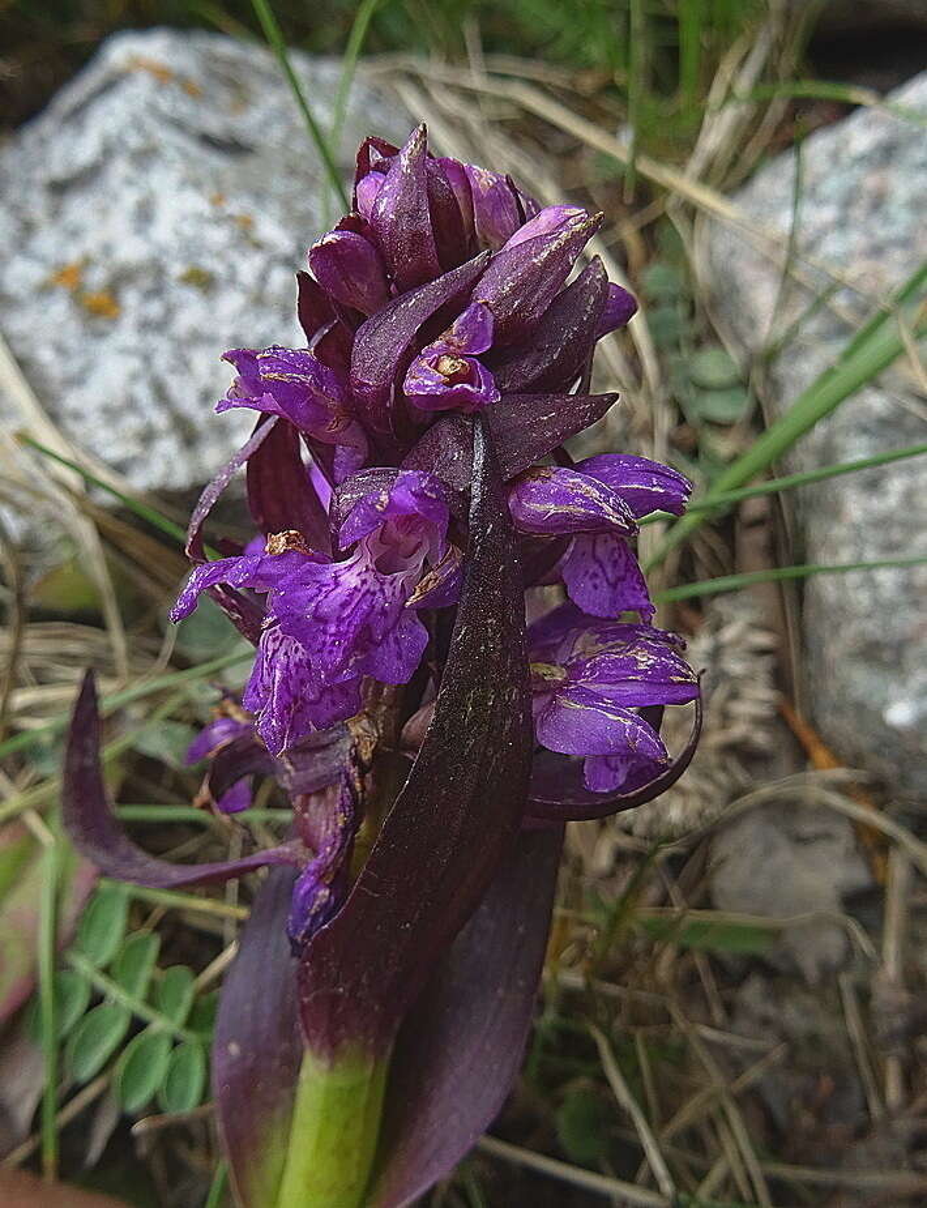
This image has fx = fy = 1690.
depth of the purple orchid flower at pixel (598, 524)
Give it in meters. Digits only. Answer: 0.141
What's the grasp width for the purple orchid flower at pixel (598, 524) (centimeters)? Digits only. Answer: 1.5
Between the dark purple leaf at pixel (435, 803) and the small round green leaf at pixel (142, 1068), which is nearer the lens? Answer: dark purple leaf
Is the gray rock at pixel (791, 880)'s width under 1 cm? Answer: No
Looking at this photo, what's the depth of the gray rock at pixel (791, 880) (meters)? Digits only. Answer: 0.214
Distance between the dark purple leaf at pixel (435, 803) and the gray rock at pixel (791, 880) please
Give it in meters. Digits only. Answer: 0.084
